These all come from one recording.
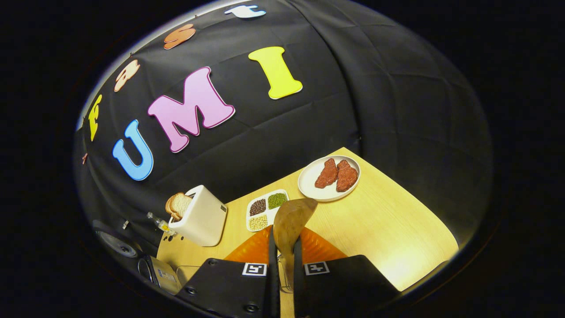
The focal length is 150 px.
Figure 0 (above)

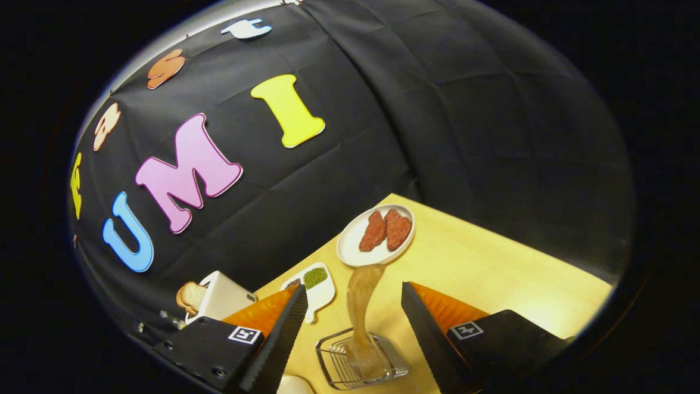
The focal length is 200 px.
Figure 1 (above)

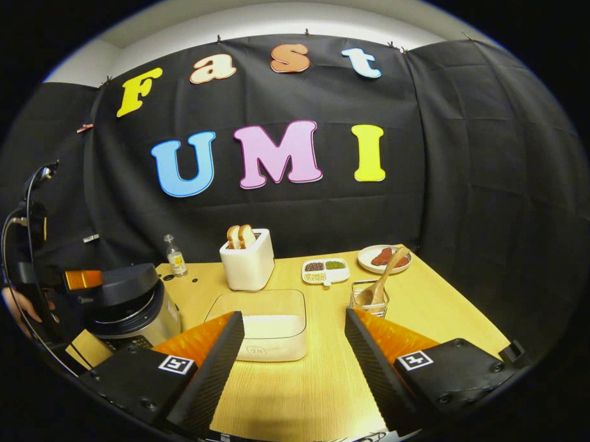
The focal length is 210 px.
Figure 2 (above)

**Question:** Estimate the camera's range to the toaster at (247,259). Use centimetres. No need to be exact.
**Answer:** 58

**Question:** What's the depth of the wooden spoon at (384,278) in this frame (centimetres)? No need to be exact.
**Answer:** 41

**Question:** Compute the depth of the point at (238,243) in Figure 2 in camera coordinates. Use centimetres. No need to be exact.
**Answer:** 61

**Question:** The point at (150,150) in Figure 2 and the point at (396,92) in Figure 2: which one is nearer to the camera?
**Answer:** point at (150,150) in Figure 2

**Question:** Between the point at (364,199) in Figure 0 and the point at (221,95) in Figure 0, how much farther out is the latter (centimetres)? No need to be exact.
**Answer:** 17

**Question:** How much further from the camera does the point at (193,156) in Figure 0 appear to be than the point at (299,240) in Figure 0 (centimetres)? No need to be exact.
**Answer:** 44

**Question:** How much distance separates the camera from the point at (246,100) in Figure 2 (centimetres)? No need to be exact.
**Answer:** 74

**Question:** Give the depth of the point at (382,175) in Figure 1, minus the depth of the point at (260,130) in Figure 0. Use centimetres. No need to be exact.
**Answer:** 20

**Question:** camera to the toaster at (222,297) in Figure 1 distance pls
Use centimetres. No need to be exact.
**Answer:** 34

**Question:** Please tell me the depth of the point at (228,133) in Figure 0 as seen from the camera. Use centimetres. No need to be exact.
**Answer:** 56

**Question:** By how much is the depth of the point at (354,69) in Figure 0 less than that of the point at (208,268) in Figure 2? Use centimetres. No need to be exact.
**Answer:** 28

